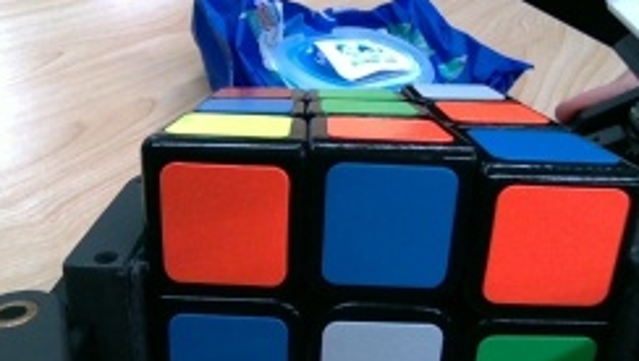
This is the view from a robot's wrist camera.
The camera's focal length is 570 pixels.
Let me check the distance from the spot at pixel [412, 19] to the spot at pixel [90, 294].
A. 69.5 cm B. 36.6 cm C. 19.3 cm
B
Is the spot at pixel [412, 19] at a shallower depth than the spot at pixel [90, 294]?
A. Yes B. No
B
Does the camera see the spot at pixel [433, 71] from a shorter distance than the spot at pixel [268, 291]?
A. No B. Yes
A
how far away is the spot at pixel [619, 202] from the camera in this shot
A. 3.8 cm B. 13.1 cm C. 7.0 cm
C
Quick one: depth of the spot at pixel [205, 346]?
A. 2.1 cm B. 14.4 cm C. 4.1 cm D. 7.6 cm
D
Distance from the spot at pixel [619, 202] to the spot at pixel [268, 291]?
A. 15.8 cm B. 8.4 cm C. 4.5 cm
C
